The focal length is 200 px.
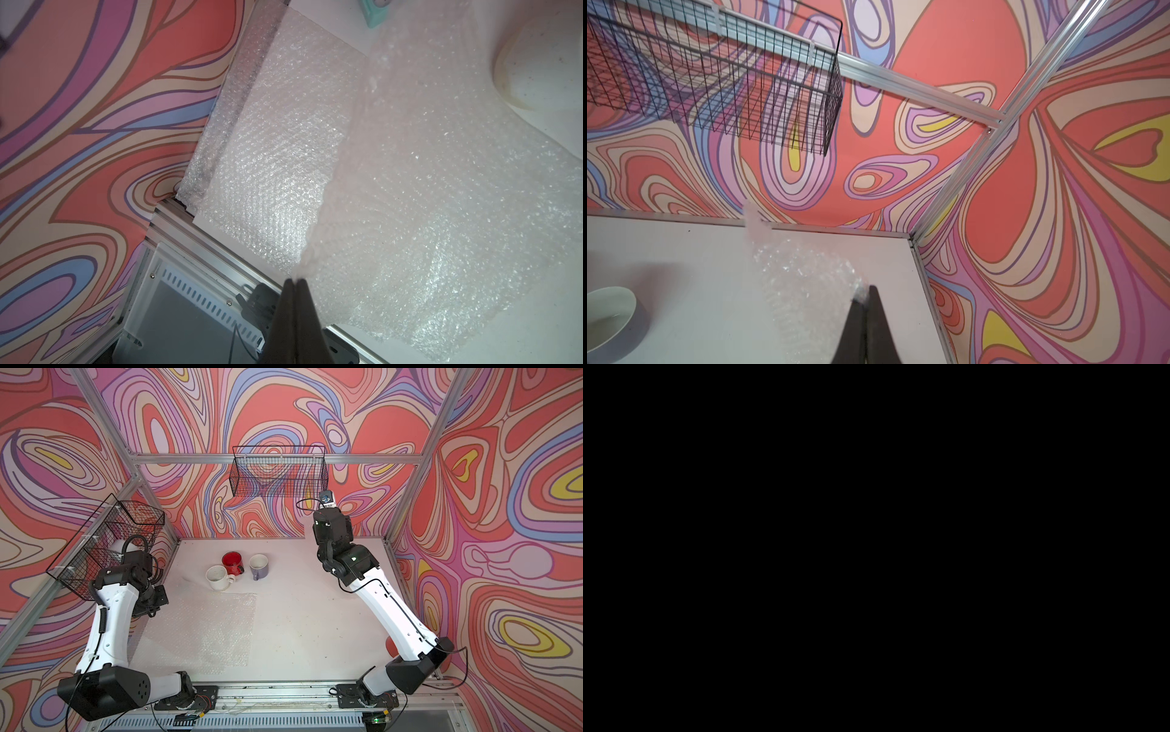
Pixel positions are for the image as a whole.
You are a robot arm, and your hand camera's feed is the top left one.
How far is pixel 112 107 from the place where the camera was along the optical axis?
197 millimetres

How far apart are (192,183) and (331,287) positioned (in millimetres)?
266

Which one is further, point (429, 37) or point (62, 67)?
point (429, 37)

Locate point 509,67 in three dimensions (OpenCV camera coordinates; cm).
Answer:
(20.8, -10.0, 19.4)

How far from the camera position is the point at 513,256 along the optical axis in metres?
0.258

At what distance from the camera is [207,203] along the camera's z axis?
32.7cm

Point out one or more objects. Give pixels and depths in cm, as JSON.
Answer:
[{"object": "bubble wrap sheet", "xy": [425, 205], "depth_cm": 26.4}]

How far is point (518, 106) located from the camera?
213mm

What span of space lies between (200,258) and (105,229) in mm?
137

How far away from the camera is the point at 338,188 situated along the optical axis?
0.281m

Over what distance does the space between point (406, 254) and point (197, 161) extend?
1.081ft

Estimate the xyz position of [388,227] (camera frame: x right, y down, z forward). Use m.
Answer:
(0.132, 0.062, 0.277)

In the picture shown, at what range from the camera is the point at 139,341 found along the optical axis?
41.4 centimetres

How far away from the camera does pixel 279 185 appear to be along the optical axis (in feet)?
0.974

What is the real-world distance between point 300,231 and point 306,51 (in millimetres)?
228

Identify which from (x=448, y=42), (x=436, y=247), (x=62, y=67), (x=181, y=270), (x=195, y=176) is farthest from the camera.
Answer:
(x=181, y=270)

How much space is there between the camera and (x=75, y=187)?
0.208 meters

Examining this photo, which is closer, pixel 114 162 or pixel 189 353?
pixel 114 162
